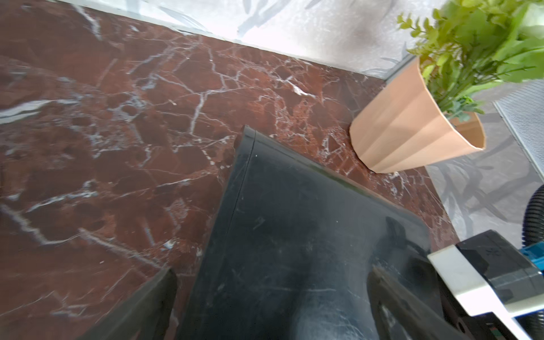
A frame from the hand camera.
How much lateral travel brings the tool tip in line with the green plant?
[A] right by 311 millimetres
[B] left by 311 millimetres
A
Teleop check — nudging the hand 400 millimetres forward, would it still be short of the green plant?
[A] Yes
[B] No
B
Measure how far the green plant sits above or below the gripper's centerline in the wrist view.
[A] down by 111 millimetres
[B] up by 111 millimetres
B
